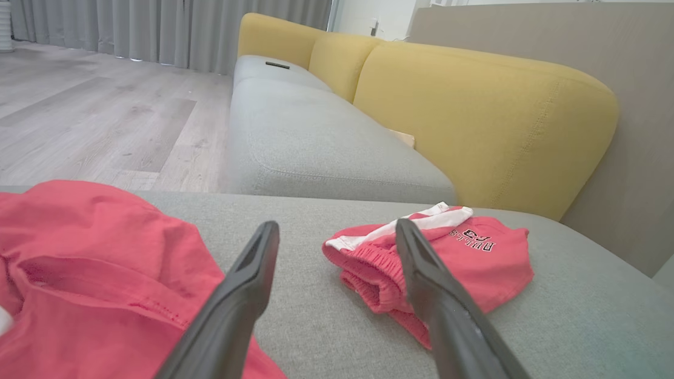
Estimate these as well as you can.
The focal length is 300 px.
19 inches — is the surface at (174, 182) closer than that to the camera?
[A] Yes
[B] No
[B] No
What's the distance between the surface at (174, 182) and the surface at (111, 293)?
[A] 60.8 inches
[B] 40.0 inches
[B] 40.0 inches
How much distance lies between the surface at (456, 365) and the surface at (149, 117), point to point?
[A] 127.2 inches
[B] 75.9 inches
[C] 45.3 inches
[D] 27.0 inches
[B] 75.9 inches
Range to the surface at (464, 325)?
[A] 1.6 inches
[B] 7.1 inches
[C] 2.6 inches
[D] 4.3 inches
[C] 2.6 inches
